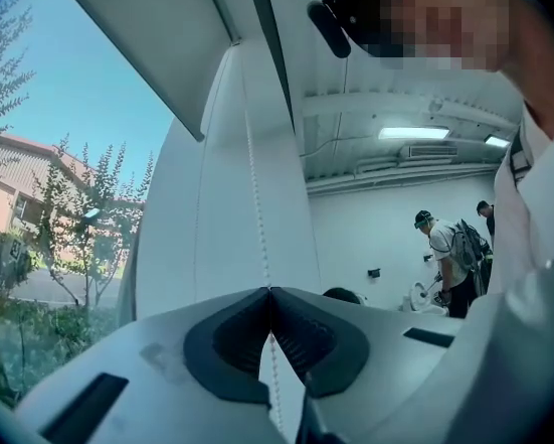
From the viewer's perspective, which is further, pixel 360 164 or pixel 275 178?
pixel 360 164

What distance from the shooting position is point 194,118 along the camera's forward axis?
26.2 centimetres

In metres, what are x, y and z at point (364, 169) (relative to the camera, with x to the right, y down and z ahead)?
(1.453, -0.846, 2.261)

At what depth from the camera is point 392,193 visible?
2.506 meters

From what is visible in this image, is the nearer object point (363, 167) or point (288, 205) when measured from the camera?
point (288, 205)

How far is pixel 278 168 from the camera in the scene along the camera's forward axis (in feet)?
0.818

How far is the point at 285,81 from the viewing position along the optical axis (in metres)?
0.927

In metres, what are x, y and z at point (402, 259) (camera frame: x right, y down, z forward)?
(2.102, 0.635, 2.145)

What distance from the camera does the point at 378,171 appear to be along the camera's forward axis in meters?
2.201

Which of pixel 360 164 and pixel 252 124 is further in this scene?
pixel 360 164

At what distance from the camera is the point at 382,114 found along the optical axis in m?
1.427

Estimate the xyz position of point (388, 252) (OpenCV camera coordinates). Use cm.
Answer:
(185.9, 51.3, 223.5)

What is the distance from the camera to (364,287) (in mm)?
2130

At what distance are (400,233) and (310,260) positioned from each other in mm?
2981

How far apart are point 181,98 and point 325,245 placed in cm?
252.0

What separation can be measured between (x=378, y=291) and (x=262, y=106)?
2745mm

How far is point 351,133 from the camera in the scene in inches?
69.07

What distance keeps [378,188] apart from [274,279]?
3.125 metres

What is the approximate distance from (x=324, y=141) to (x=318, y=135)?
161 mm

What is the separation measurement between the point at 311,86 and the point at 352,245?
7.455 ft

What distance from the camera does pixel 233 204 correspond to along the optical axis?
0.251 m
